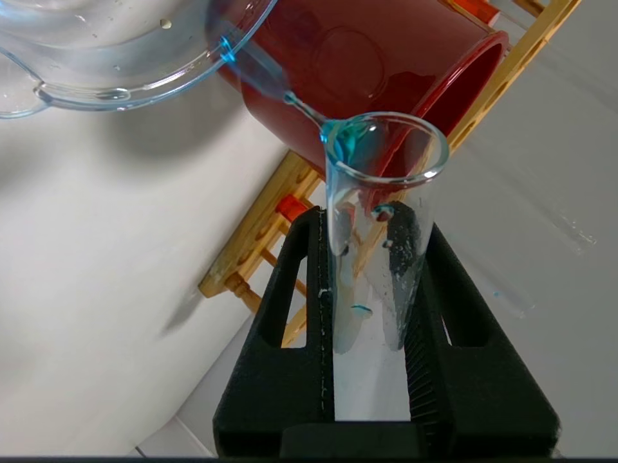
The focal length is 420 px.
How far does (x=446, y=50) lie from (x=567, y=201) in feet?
1.253

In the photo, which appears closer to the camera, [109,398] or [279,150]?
[279,150]

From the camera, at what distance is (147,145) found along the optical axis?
182mm

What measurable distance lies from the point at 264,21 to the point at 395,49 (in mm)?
47

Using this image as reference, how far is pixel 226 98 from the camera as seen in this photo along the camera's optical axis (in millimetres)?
202

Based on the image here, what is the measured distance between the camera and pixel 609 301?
421mm

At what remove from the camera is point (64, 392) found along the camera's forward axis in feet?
0.957

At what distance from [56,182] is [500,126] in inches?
16.67

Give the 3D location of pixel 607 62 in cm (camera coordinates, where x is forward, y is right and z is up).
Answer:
(39.8, 29.3, 16.6)

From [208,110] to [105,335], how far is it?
0.173 meters

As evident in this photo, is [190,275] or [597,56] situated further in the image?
[597,56]

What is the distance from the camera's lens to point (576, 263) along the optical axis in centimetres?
42.9

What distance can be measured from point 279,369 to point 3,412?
220 millimetres

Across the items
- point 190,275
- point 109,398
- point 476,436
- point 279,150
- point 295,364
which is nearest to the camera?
point 476,436

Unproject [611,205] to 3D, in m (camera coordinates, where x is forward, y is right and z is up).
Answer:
(0.411, 0.308, 0.027)

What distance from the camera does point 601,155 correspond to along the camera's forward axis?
409mm

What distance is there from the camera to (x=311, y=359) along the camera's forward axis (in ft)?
0.392

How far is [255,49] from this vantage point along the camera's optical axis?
0.480 ft

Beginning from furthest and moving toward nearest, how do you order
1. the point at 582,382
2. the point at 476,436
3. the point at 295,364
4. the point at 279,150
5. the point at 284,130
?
the point at 582,382 → the point at 279,150 → the point at 284,130 → the point at 295,364 → the point at 476,436

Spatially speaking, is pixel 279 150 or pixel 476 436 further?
pixel 279 150

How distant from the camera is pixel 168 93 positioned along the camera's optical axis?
0.112 meters

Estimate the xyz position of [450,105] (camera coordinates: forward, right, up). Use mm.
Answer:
(182, 62, 55)
